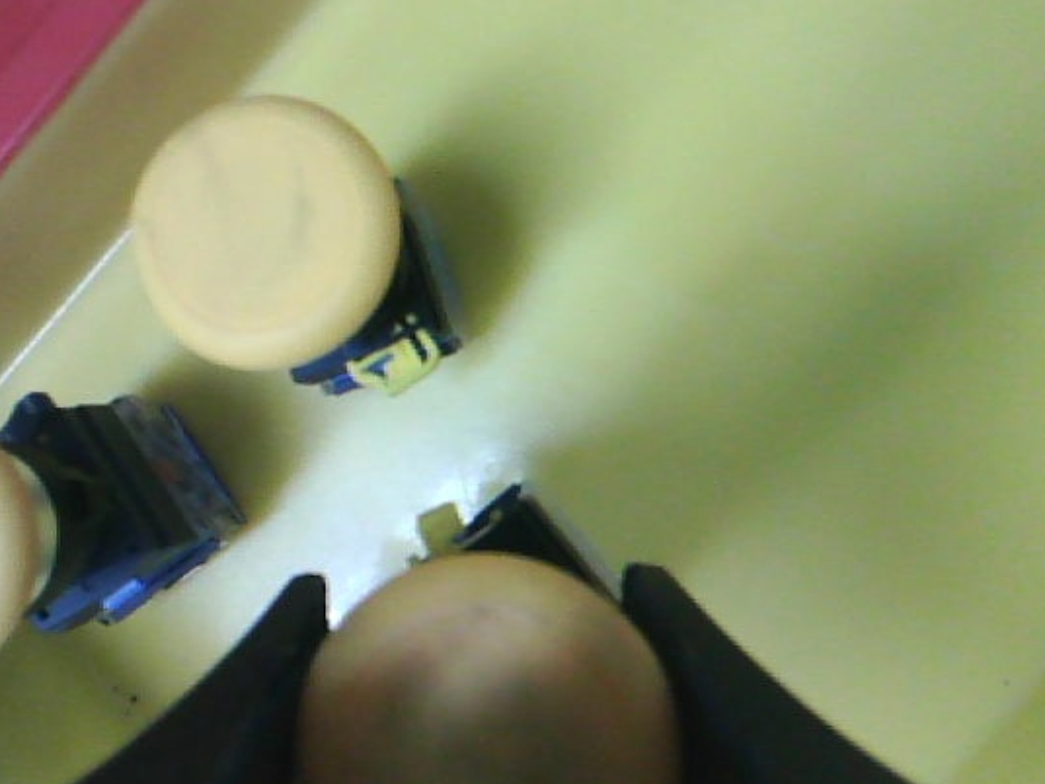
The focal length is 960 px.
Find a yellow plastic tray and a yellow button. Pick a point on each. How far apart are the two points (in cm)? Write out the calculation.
Yellow plastic tray: at (763, 192), depth ≈ 19.4 cm
Yellow button: at (266, 205), depth ≈ 13.2 cm
Offset in the image plane ≈ 8.8 cm
Depth offset = 19.4 - 13.2 = 6.2 cm
Total distance = sqrt(offset in the image plane^2 + depth offset^2) = sqrt(8.8^2 + 6.2^2) = 10.8 cm
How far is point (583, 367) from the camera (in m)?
0.198
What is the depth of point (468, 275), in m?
0.203
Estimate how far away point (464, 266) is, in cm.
20.3
